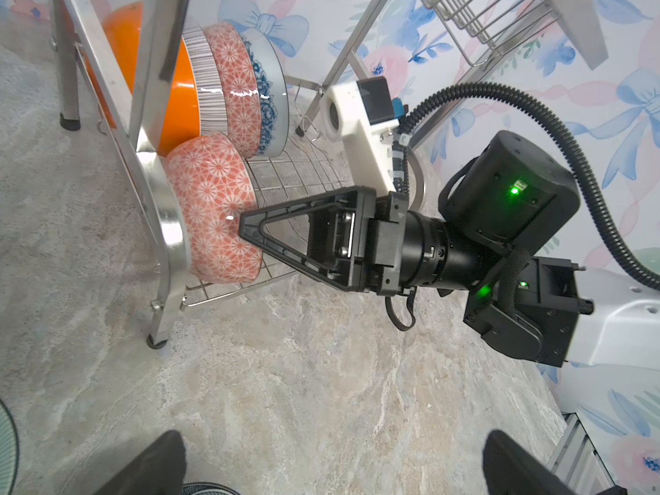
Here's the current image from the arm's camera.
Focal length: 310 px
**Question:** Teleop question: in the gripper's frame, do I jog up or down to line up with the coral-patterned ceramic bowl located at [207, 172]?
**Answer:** up

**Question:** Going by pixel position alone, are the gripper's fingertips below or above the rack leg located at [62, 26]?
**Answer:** below

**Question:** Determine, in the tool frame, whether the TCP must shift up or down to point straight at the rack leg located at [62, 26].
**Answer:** up

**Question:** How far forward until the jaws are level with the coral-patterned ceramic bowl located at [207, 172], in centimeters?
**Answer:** 15.3 cm

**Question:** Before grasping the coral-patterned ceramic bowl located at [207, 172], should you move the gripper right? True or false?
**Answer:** false

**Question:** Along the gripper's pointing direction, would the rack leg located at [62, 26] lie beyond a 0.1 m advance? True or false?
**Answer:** true

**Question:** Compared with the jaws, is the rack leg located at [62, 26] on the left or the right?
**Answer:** left

